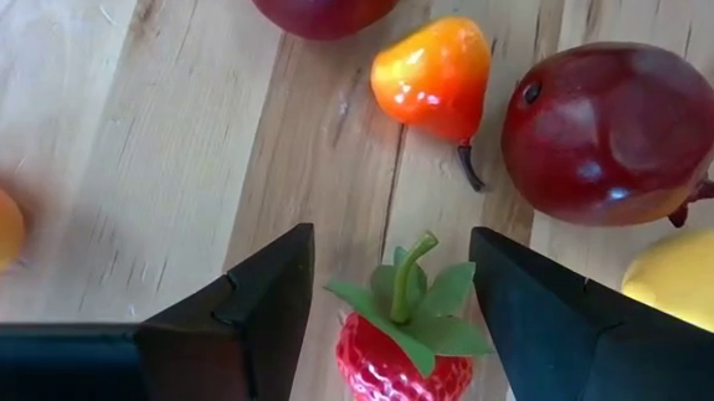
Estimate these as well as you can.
Q: Would moving the gripper rightward in the image take it from the yellow lemon toward the strawberry near (402, 334)?
[1] no [2] yes
A: 1
Q: A robot computes the horizontal offset from the dark red fruit near (610, 130) to the small orange pear-shaped fruit near (436, 76) in image pixels, with x increasing rightward. Is that offset negative or positive?
[1] negative [2] positive
A: 1
Q: From the camera's view, the space between the dark red fruit near (610, 130) and the strawberry near (402, 334) lies on which side of the strawberry near (402, 334), right or left?
[1] right [2] left
A: 1
Q: Suppose a toss meant for the yellow lemon hit the small orange pear-shaped fruit near (436, 76) instead. Did it go wide to the left or right of the target, as seen by the camera?
[1] right [2] left
A: 2
